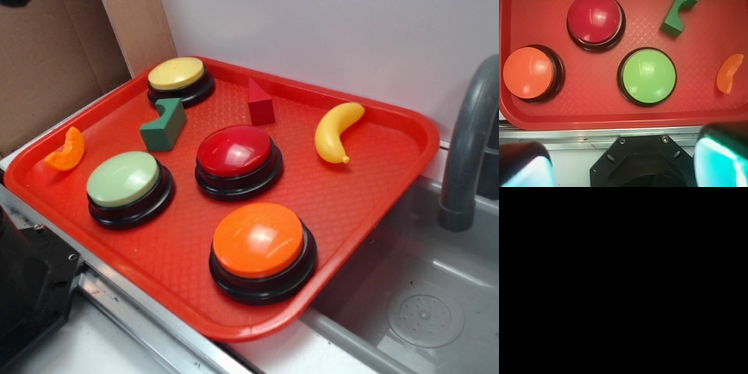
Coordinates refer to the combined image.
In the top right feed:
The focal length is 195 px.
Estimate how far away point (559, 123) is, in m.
0.273
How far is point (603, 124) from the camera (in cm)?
27.3
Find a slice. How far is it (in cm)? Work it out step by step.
Location: (730, 73)
Opposite edges: (720, 91), (735, 54)
Apparent span = √((735 - 720)² + (91 - 54)²) = 40 px
Actual span ≈ 5.8 cm
Depth = focal length × actual span / apparent span = 195 × 5.8 / 40 = 28.3 cm
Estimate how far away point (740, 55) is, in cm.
27.0
